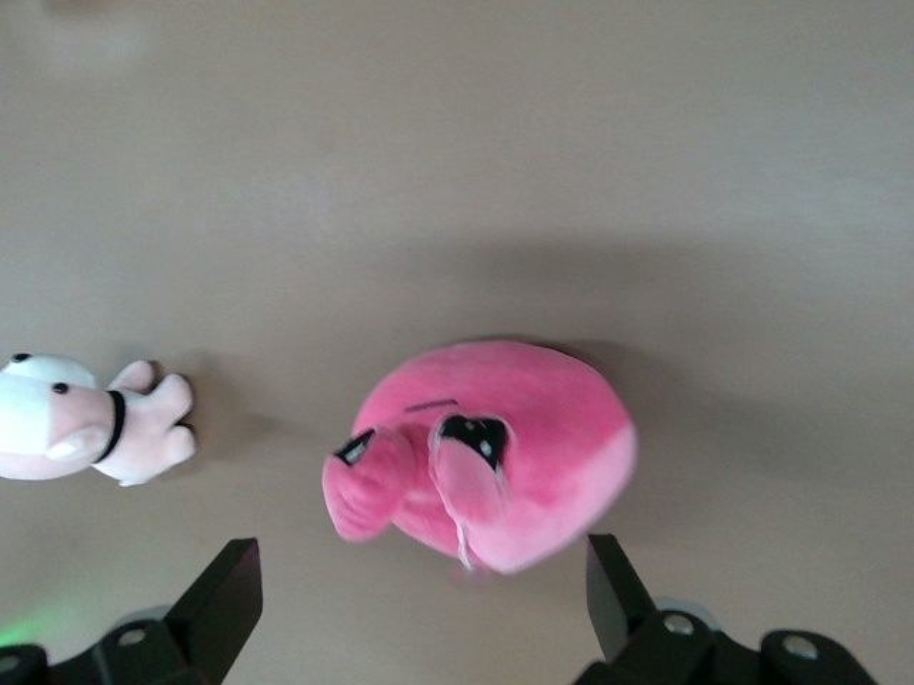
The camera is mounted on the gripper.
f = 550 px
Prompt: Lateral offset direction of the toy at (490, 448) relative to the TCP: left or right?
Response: right

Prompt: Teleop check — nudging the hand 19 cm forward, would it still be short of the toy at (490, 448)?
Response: nope

